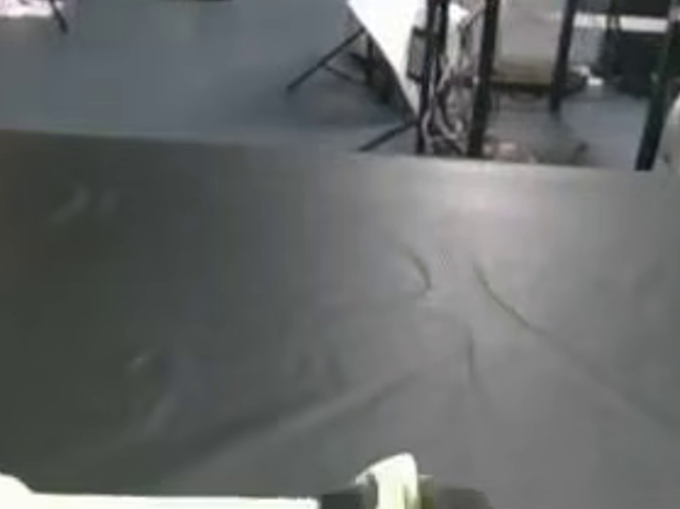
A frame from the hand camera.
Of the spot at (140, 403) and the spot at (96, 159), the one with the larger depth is the spot at (96, 159).
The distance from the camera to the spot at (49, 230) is 416mm.
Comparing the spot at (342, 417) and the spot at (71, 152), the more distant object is the spot at (71, 152).
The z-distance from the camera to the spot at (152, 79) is 3450mm.
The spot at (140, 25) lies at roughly 4260mm from the camera.
